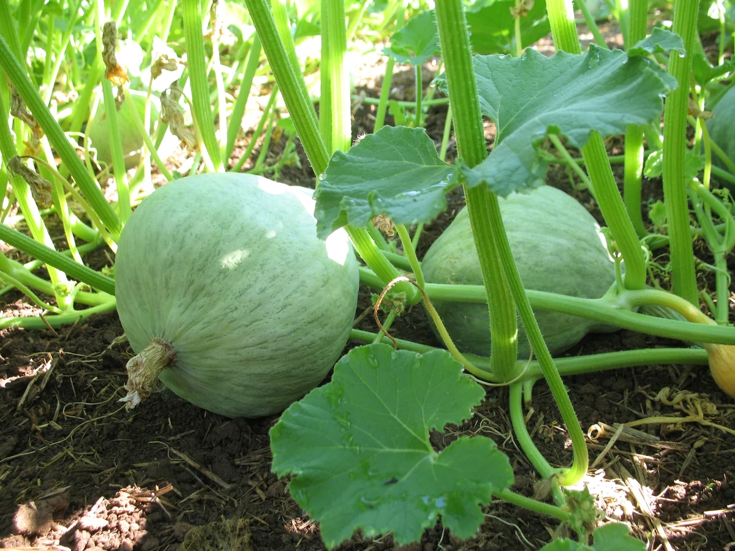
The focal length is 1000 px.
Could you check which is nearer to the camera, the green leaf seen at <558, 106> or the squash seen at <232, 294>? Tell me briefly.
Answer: The green leaf, I think.
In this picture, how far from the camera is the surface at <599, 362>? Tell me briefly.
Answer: Estimated at 98.5 cm.
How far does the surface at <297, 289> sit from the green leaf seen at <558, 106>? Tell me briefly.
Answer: Looks like 30.1 cm.
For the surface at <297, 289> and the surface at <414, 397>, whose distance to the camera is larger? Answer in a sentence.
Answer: The surface at <297, 289> is further.
